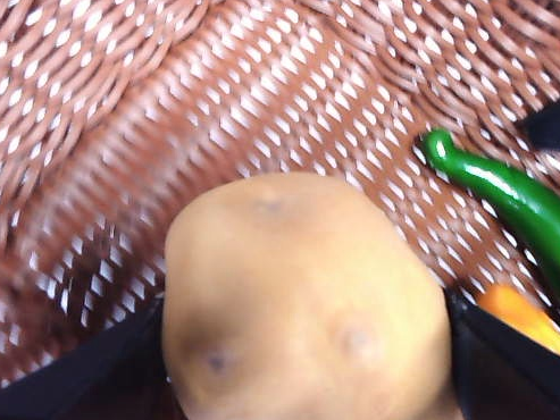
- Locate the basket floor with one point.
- 106,78
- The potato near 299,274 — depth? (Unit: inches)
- 3.8 in
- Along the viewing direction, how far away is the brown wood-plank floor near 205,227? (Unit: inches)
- no brown wood-plank floor in this image
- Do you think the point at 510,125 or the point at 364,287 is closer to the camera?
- the point at 364,287
